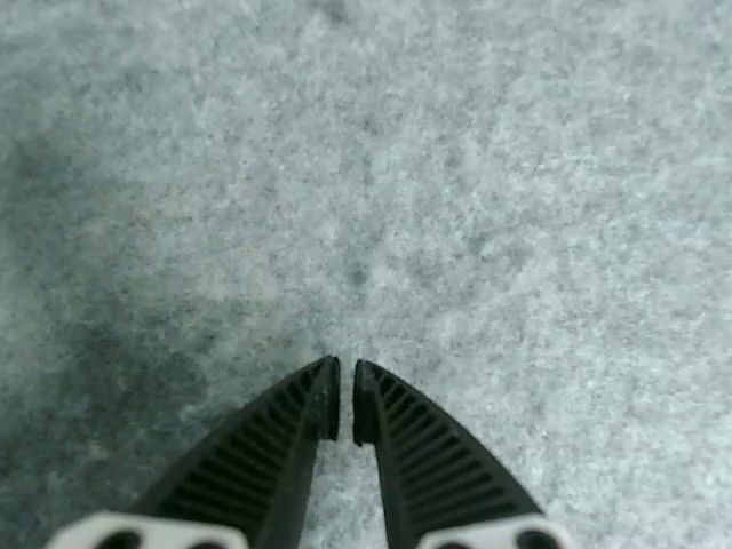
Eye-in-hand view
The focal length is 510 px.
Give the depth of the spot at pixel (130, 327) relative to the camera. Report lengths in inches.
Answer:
around 5.3 in
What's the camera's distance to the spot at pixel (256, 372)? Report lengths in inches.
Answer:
around 5.2 in
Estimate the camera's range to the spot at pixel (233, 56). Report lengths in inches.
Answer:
around 5.7 in
